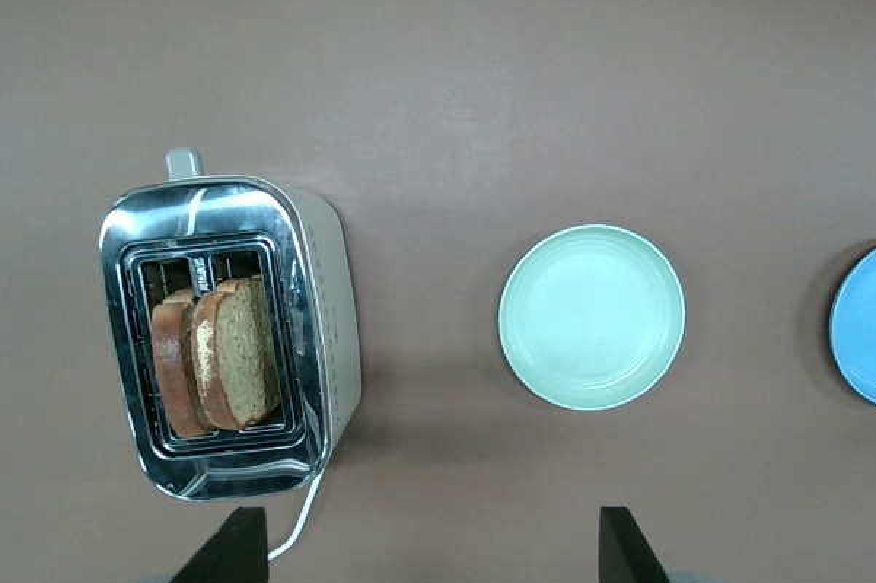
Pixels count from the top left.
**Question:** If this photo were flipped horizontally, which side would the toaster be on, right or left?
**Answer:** right

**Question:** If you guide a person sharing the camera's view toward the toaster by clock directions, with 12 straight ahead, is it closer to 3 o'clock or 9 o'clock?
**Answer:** 9 o'clock

